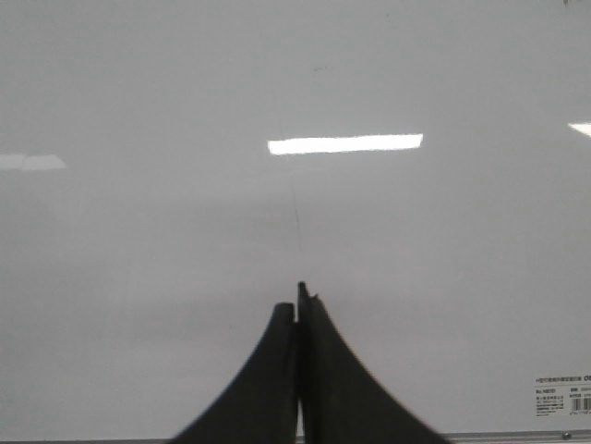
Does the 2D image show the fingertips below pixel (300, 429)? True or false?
False.
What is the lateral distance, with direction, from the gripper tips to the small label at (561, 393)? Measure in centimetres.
Right by 17.2 centimetres.
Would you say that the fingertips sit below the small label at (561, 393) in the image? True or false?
False.
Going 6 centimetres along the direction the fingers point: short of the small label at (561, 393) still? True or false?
True.
